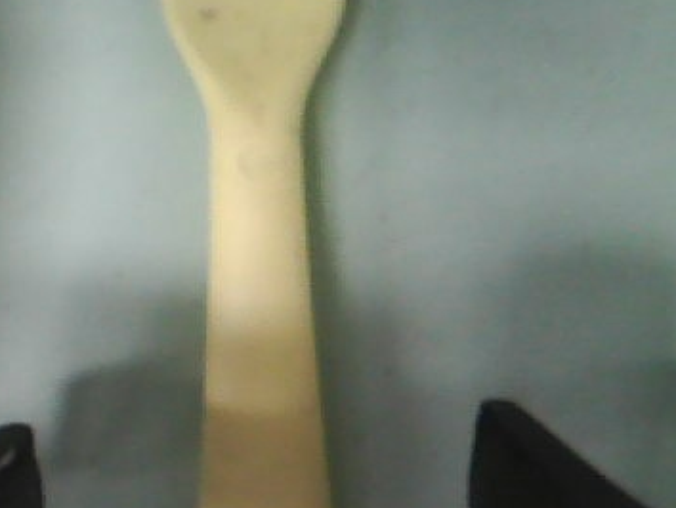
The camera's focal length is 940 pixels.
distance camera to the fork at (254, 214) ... 125 mm
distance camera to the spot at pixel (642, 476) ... 138 mm
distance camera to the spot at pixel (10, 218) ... 127 mm
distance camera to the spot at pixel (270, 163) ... 125 mm
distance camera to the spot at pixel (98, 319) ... 129 mm
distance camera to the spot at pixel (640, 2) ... 135 mm
